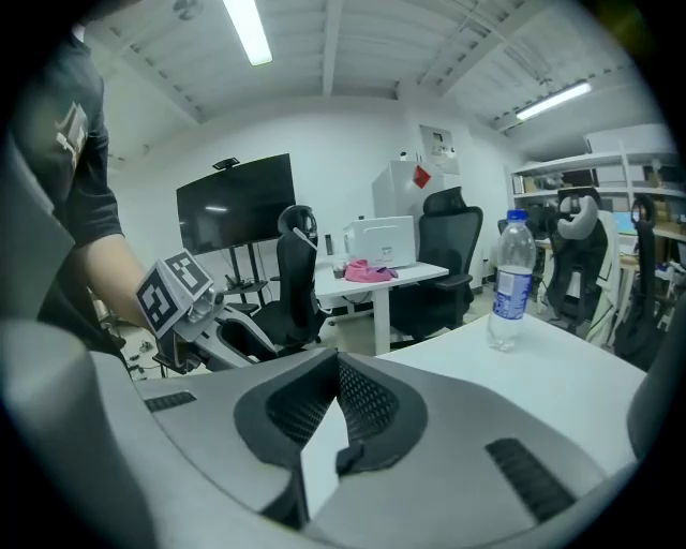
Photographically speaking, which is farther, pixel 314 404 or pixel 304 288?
pixel 304 288

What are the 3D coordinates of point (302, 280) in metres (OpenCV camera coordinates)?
(-0.215, 0.067, 0.899)

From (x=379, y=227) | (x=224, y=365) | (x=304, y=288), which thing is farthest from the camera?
(x=304, y=288)

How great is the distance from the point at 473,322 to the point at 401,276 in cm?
39.5

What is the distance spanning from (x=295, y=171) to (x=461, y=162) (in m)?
1.989

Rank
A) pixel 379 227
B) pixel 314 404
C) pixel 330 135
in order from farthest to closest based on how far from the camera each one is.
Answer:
pixel 330 135 → pixel 379 227 → pixel 314 404

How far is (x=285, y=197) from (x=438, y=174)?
1.335m

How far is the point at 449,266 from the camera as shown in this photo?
3.083ft

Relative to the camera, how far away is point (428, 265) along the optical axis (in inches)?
31.01

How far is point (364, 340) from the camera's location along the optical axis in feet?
4.688

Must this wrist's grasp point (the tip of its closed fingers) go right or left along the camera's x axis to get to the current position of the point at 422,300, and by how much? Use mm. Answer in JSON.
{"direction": "right", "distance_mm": 514}

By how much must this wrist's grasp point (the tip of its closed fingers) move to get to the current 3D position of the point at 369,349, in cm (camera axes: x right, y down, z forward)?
(25.8, 65.4, 121.0)

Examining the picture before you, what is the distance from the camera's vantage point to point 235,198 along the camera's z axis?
1.210m

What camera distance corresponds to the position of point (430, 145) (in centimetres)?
142.9

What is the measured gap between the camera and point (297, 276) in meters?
0.854

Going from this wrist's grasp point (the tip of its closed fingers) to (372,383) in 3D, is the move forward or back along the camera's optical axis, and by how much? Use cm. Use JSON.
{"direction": "back", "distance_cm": 3.6}

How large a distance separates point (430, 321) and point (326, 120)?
2.121m

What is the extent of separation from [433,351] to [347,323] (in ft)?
5.127

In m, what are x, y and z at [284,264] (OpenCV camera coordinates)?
(-0.278, -0.021, 0.776)

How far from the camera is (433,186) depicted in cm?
117.5

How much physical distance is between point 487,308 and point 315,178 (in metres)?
2.435

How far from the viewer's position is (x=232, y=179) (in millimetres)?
1169

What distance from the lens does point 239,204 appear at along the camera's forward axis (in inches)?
48.16

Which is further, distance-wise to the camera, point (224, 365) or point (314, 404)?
point (224, 365)

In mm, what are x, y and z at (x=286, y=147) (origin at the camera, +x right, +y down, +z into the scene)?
(-574, -1291, 1435)

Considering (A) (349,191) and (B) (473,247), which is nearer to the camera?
(B) (473,247)

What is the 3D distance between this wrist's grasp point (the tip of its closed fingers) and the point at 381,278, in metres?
0.562
